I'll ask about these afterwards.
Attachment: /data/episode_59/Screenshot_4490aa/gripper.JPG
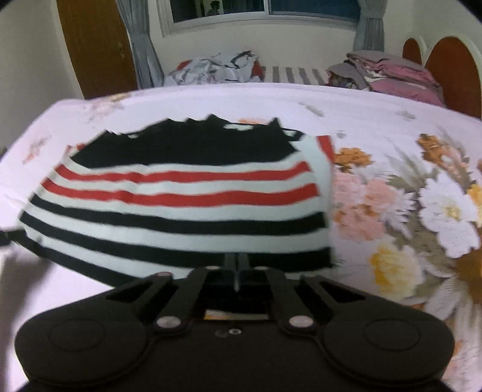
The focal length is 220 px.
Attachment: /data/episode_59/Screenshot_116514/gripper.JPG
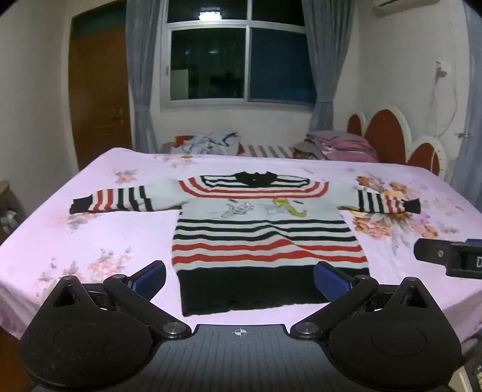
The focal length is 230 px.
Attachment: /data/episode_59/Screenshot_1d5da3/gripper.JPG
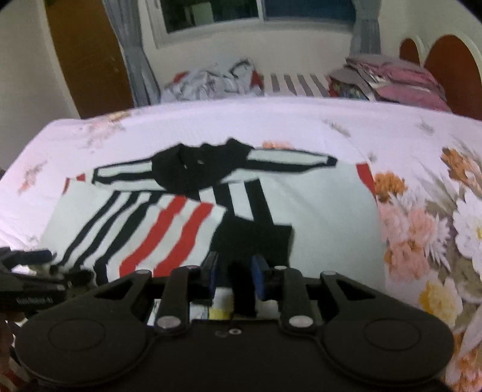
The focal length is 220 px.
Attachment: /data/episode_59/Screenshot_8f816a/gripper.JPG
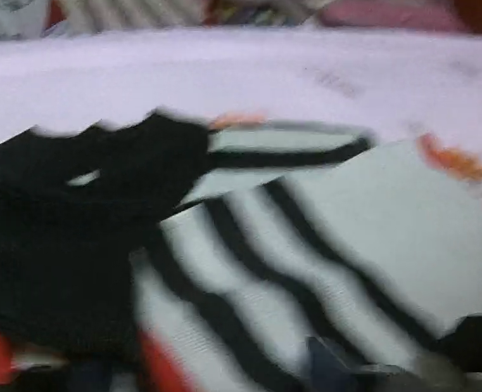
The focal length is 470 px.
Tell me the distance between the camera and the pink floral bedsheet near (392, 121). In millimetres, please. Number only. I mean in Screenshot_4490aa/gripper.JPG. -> 334
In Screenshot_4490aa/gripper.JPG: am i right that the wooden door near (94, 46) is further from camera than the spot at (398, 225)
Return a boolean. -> True
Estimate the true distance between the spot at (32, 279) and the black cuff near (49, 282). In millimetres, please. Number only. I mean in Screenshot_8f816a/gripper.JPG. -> 9
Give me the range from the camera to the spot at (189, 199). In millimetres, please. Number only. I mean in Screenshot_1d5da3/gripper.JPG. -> 261
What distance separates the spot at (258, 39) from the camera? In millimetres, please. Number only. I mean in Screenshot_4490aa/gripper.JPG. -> 1382
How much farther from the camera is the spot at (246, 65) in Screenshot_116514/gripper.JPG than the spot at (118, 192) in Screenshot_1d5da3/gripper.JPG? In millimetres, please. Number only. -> 1653
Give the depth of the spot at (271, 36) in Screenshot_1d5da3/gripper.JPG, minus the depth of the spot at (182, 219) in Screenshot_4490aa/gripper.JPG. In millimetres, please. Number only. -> 1105
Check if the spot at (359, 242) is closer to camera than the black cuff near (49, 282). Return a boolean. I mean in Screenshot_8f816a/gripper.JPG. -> False
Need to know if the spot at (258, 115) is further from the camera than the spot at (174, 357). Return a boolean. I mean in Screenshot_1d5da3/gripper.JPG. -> True
